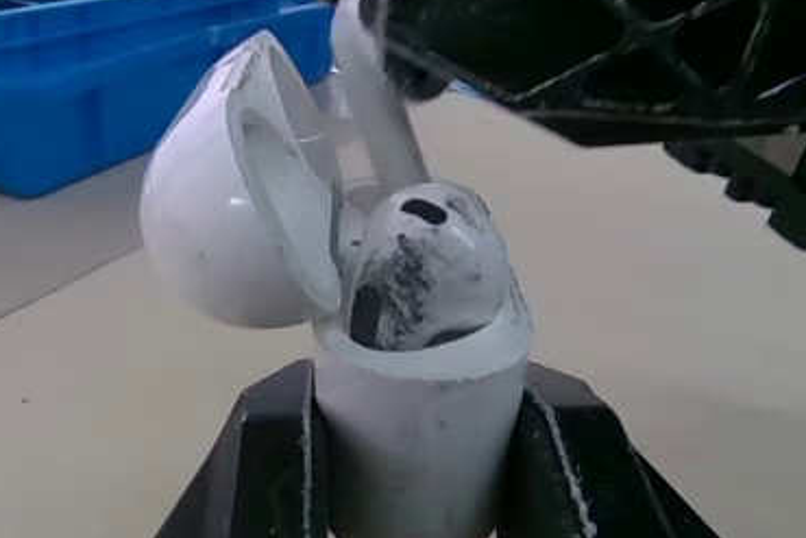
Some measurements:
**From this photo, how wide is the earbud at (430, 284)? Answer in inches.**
It measures about 0.5 in.

